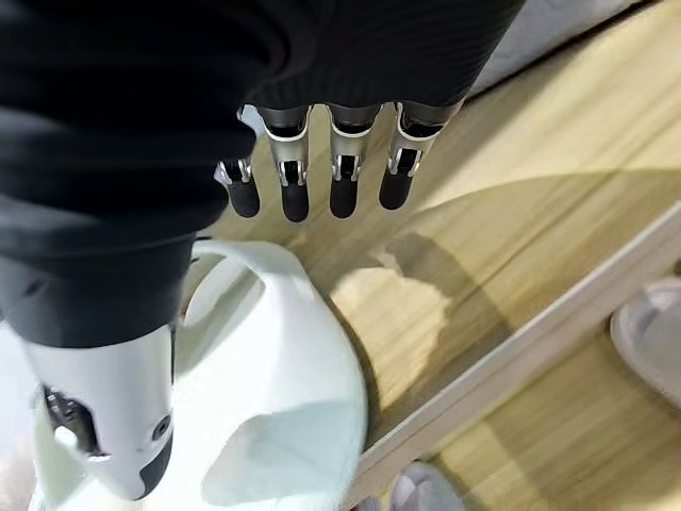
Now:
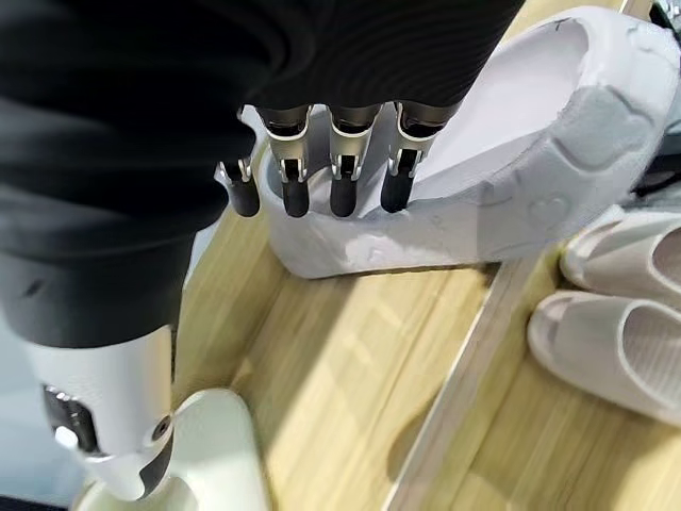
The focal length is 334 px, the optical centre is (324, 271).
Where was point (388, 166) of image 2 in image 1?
on the gripper
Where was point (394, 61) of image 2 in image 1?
on the gripper
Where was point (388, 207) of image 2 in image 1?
on the gripper
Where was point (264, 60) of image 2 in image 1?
on the gripper
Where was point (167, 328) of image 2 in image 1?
on the gripper
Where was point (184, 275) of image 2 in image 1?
on the gripper
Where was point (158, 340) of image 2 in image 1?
on the gripper
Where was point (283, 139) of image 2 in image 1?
on the gripper
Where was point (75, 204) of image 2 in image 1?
on the gripper
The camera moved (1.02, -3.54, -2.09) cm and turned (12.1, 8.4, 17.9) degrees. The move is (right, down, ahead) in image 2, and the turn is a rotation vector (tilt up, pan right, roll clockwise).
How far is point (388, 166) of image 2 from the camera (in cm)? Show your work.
In image 1: it moves with the camera, so can't triangulate
Estimated depth ≈ 13.9 cm
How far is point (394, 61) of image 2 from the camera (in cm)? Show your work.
In image 1: it moves with the camera, so can't triangulate
Estimated depth ≈ 7.0 cm
